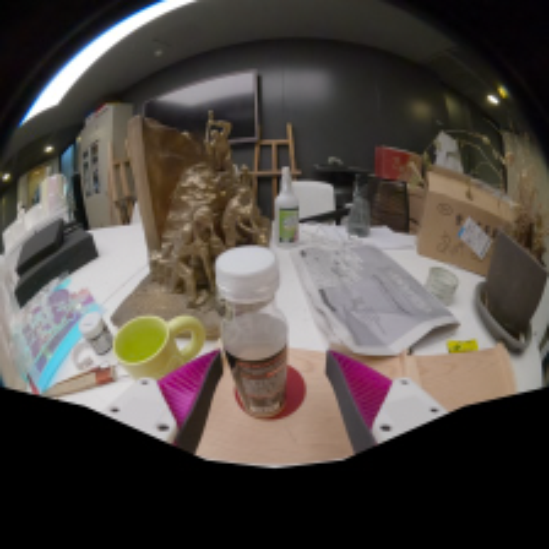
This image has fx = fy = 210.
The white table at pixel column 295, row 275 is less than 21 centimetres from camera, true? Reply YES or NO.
NO
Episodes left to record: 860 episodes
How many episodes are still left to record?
There are 860 episodes left to record.
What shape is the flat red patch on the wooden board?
Round
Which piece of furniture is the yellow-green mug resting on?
The mug is on the white table.
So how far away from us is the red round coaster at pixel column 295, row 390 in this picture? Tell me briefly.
24 centimetres or so.
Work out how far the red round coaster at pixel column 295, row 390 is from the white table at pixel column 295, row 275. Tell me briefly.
They're about 29 centimetres apart.
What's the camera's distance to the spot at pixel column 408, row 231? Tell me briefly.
Looks like 140 centimetres.
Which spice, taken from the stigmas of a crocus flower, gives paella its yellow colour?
Saffron
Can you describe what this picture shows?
A gripper with pink pads is in front of a cluttered white table holding a bottle, a mug, a sculpture, papers and a cardboard box, in a room with dark walls.
